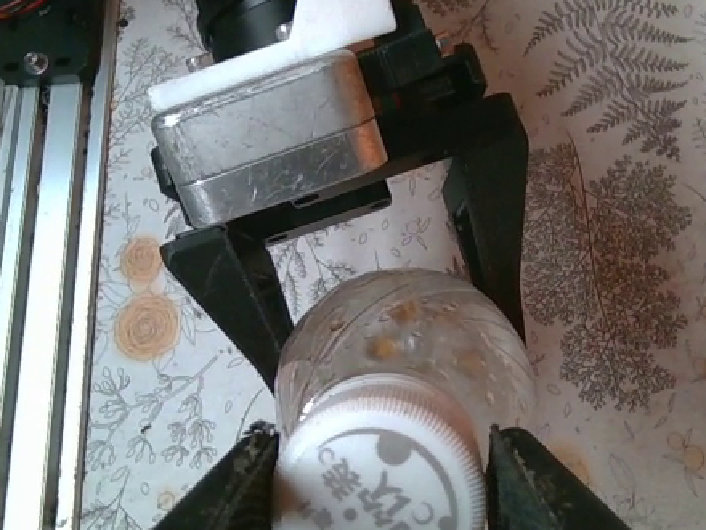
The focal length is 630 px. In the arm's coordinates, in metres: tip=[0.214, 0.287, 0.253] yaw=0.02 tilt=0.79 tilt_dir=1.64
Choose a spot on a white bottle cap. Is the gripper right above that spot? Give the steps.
White bottle cap: pixel (379, 511)
Going straight down, the gripper lands at: (386, 461)
Gap right in the picture ≈ -0.001 m
Gap up in the picture ≈ -0.007 m
Picture right, in the arm's axes = (cos(yaw), sin(yaw)) = (cos(0.02), sin(0.02)) = (1.000, 0.020)
Picture up, in the arm's axes = (-sin(yaw), cos(yaw)) = (-0.020, 1.000)
Move = gap right × picture right + gap up × picture up = -0.001 × (1.000, 0.020) + (-0.007) × (-0.020, 1.000) = (-0.001, -0.007) m
Target = tip + move = (0.214, 0.287) + (-0.001, -0.007) = (0.213, 0.280) m
Length of the move = √((-0.001)² + (-0.007)²) = 0.007 m
Lined up (within 0.02 m)? 0.007 < 0.02, so yes
